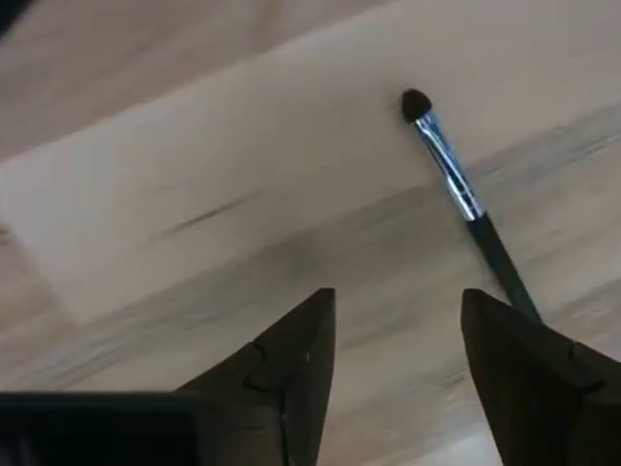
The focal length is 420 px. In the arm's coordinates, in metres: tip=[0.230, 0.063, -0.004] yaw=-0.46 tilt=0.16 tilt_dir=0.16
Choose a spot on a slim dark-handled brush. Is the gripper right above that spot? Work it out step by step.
Slim dark-handled brush: pixel (457, 192)
Spot straight below the gripper: (394, 295)
Error right in the picture ≈ 0.015 m
Error up in the picture ≈ 0.030 m
Picture right, in the arm's axes = (cos(yaw), sin(yaw)) = (cos(-0.46), sin(-0.46)) = (0.896, -0.444)
Picture up, in the arm's axes = (-sin(yaw), cos(yaw)) = (0.444, 0.896)
Move = error right · picture right + error up · picture up = 0.015 · (0.896, -0.444) + 0.030 · (0.444, 0.896) = (0.027, 0.020) m
Goal = tip + move = (0.230, 0.063) + (0.027, 0.020) = (0.257, 0.083) m
Length of the move = √(0.027² + 0.020²) = 0.034 m
Lined up (within 0.02 m)? 0.034 ≥ 0.02, so no
